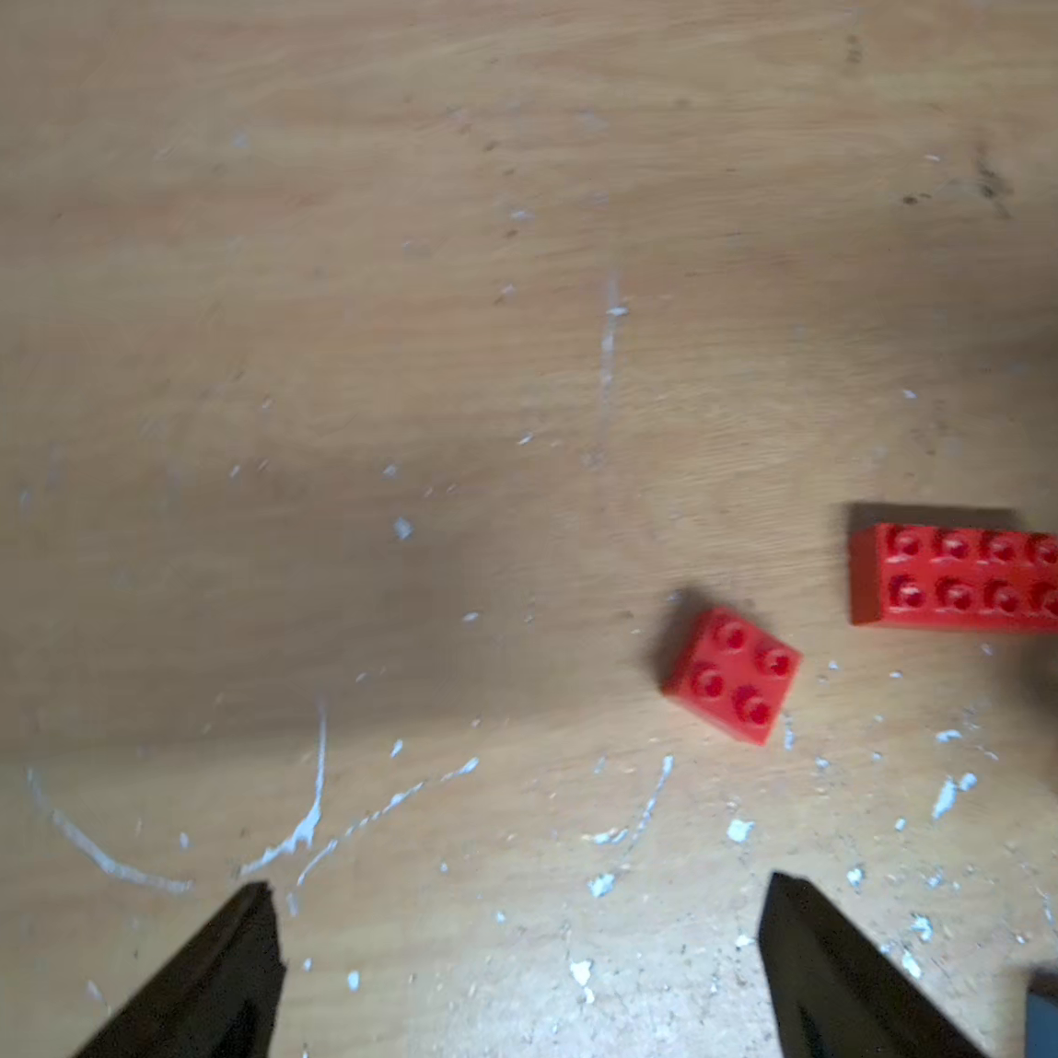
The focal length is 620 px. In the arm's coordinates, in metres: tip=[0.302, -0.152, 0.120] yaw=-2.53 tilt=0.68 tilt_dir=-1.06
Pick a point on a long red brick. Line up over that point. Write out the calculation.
Long red brick: at (959, 580)
Going straight down, the gripper lands at: (482, 795)
Error right in the image ≈ 0.157 m
Error up in the image ≈ 0.066 m
Image right, in the arm's axes = (cos(yaw), sin(yaw)) = (cos(-2.53), sin(-2.53)) = (-0.819, -0.574)
Image up, in the arm's axes = (-sin(yaw), cos(yaw)) = (0.574, -0.819)
Move = error right * image right + error up * image up = 0.157 * (-0.819, -0.574) + 0.066 * (0.574, -0.819) = (-0.091, -0.144) m
Target = tip + move = (0.302, -0.152) + (-0.091, -0.144) = (0.211, -0.296) m
Length of the move = sqrt((-0.091)^2 + (-0.144)^2) = 0.170 m
Lined up before moving (within 0.02 m)? 0.170 >= 0.02, so no
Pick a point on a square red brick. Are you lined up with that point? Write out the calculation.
Square red brick: at (735, 675)
Going straight down, the gripper lands at: (482, 795)
Error right in the image ≈ 0.080 m
Error up in the image ≈ 0.036 m
Image right, in the arm's axes = (cos(yaw), sin(yaw)) = (cos(-2.53), sin(-2.53)) = (-0.819, -0.574)
Image up, in the arm's axes = (-sin(yaw), cos(yaw)) = (0.574, -0.819)
Move = error right * image right + error up * image up = 0.080 * (-0.819, -0.574) + 0.036 * (0.574, -0.819) = (-0.045, -0.075) m
Target = tip + move = (0.302, -0.152) + (-0.045, -0.075) = (0.257, -0.227) m
Length of the move = sqrt((-0.045)^2 + (-0.075)^2) = 0.087 m
Lined up (within 0.02 m)? 0.087 >= 0.02, so no
